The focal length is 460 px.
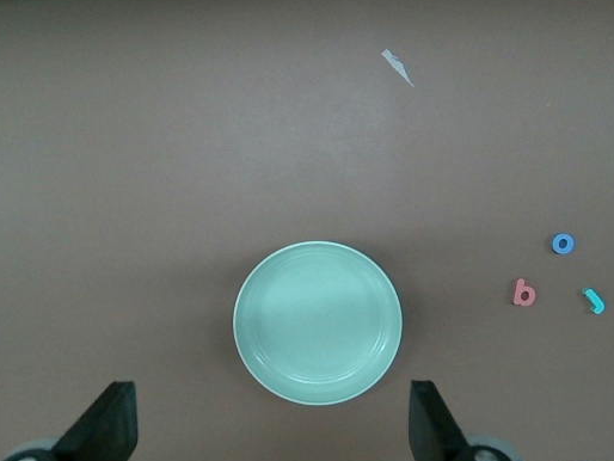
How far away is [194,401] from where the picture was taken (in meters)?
0.584

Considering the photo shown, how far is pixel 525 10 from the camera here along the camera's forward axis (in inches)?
20.89

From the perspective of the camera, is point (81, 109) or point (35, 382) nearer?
point (81, 109)

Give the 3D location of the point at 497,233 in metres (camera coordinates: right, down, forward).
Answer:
(0.230, 0.003, 0.559)

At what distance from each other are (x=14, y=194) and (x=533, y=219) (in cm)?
63.1

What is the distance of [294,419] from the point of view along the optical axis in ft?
1.920

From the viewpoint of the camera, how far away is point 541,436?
0.584m

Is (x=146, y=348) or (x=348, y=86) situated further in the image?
(x=146, y=348)

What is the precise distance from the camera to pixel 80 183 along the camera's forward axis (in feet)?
1.827

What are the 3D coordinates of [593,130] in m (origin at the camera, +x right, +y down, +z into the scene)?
(0.340, -0.119, 0.544)

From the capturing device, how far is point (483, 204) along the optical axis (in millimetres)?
555

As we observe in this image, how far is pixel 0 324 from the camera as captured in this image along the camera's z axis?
0.577 metres

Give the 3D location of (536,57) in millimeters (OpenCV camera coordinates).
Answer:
(270, -203, 536)

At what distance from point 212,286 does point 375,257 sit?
0.203 m

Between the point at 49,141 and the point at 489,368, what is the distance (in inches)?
23.82

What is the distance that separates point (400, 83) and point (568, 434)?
1.580 feet

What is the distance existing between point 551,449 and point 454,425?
0.580 metres

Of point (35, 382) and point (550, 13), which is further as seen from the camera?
point (35, 382)

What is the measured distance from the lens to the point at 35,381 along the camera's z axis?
584 mm

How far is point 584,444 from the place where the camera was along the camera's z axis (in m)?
0.585

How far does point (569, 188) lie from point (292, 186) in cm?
33.2
